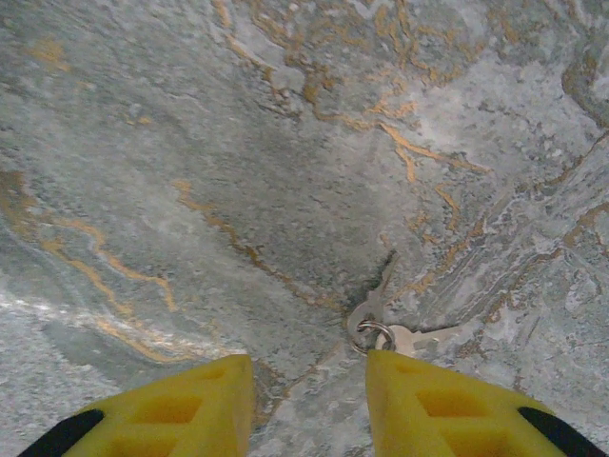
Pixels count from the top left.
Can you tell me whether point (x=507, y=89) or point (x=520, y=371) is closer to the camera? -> point (x=507, y=89)
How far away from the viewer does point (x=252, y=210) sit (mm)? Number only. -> 111
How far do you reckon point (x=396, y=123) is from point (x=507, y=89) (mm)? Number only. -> 33
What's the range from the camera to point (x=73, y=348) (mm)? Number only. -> 122
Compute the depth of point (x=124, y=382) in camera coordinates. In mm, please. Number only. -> 127
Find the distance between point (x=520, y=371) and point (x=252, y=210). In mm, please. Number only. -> 114
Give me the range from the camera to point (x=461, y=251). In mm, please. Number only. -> 119
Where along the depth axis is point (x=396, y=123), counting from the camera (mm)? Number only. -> 105
